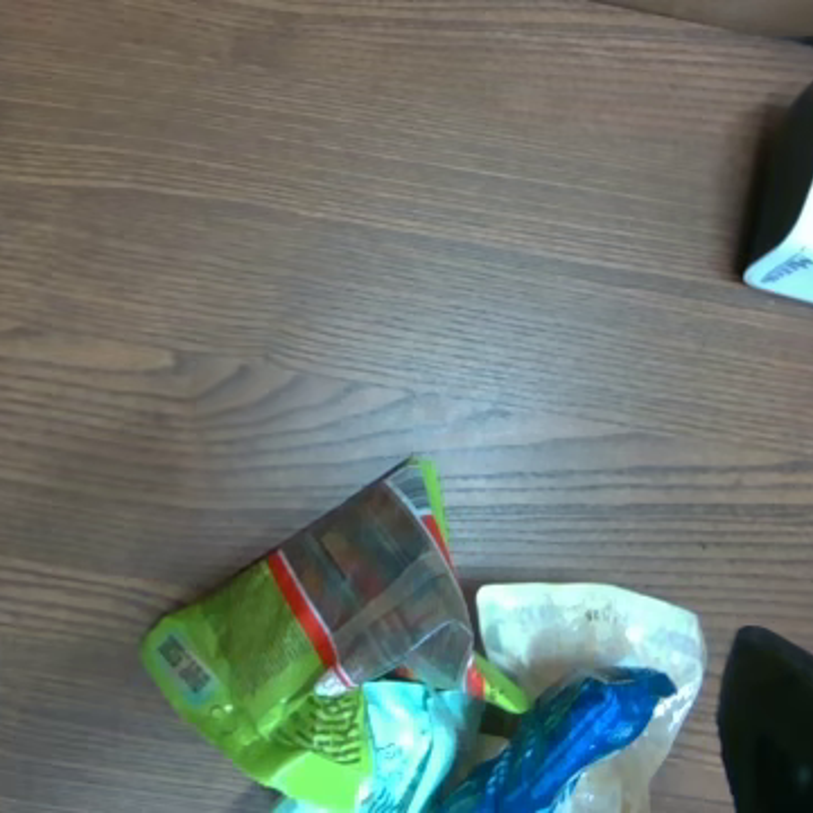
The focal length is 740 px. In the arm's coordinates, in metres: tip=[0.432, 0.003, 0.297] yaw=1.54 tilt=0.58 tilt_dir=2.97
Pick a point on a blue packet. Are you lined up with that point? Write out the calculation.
Blue packet: pixel (583, 721)
Spot straight below the gripper: (290, 542)
Gap right in the image: about 0.114 m
Gap up in the image: about -0.064 m
Image right, in the arm's axes = (cos(yaw), sin(yaw)) = (cos(1.54), sin(1.54)) = (0.031, 1.000)
Image up, in the arm's axes = (-sin(yaw), cos(yaw)) = (-1.000, 0.031)
Move = gap right * image right + gap up * image up = 0.114 * (0.031, 1.000) + (-0.064) * (-1.000, 0.031) = (0.068, 0.112) m
Target = tip + move = (0.432, 0.003) + (0.068, 0.112) = (0.500, 0.115) m
Length of the move = sqrt(0.068^2 + 0.112^2) = 0.131 m
Lined up (within 0.02 m)? 0.131 >= 0.02, so no
